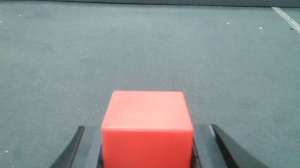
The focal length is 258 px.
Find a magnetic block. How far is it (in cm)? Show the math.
Pixel: (148, 144)
Edges: (101, 145), (192, 146)
Apparent span = √((192 − 101)² + (146 − 145)²) = 91 px
True span ≈ 3.5 cm
Depth = focal length × true span ÷ apparent span = 258 × 3.5 ÷ 91 = 9.9 cm
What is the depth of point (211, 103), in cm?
47.1
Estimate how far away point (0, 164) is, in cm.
35.3
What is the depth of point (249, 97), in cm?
48.4
